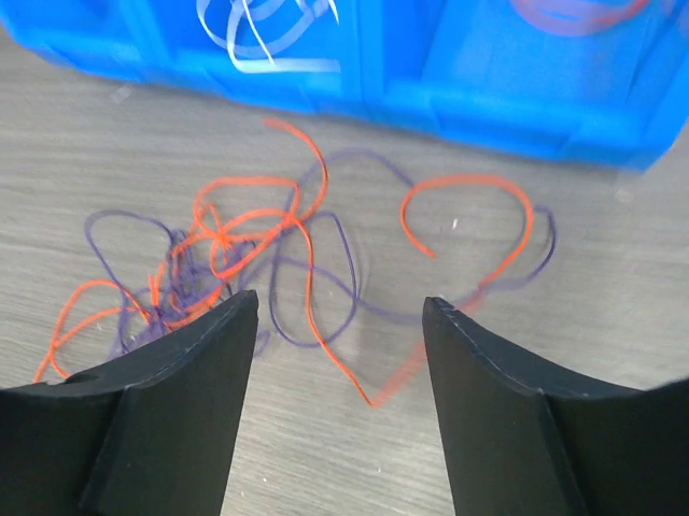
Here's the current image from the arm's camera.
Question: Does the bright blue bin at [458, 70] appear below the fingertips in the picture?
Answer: No.

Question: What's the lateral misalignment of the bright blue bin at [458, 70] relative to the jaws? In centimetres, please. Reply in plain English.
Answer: About 7.6cm to the right.

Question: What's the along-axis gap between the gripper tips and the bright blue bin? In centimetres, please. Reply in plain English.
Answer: Around 19.3cm forward.

